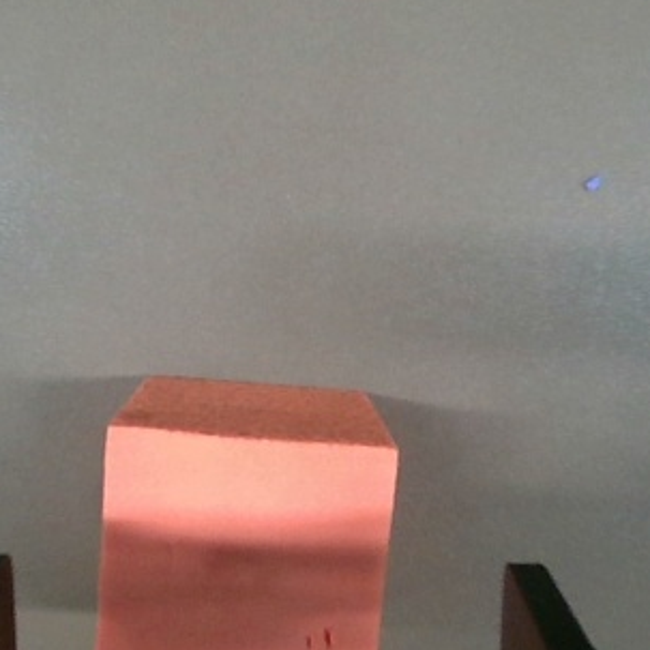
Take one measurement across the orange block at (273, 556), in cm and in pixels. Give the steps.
True span ~ 5.8 cm
Endpoints: (103, 545), (384, 564)
Span in the image = sqrt((384 - 103)**2 + (564 - 545)**2) = 282 px
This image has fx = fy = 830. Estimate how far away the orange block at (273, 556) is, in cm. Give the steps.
Depth = focal length * true span / span in the image = 830 * 5.8 / 282 = 17.1 cm
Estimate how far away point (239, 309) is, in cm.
22.9
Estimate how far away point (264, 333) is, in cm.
23.0
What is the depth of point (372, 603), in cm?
17.4
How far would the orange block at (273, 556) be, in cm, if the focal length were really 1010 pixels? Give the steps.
Depth = focal length * true span / span in the image = 1010 * 5.8 / 282 = 20.8 cm
